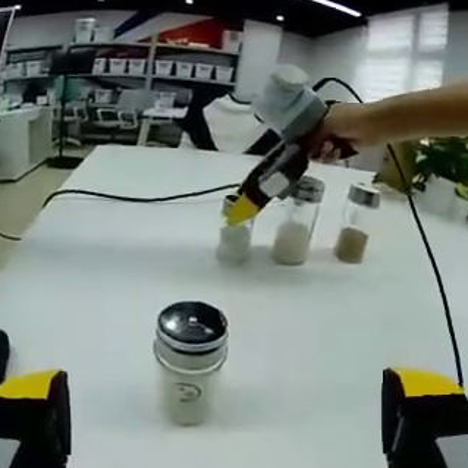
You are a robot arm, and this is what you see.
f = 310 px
**Treated as a south-up map, would the shiny metal lid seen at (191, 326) lie to the south of the seasoning bottle seen at (363, 198)?
(A) no
(B) yes**
A

**For someone standing opposite the camera and facing it, is the seasoning bottle seen at (363, 198) to their right or left of the potted plant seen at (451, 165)?
(A) left
(B) right**
B

**Sweeping a ruler's edge bottom-to-top across the picture, which object does it meet first, the shiny metal lid or the potted plant?
(A) the shiny metal lid
(B) the potted plant**
A

**If the shiny metal lid were moved halfway toward the seasoning bottle seen at (363, 198), would it then be right of the seasoning bottle seen at (363, 198) in the camera's view?
(A) no
(B) yes**
A

**Moving leftward in the image from the potted plant, is the gripper heading away from or toward the shiny metal lid?
(A) away from
(B) toward**
B

**Would the shiny metal lid need a longer hook than the seasoning bottle seen at (363, 198) to pull it in to the camera?
(A) no
(B) yes**
A

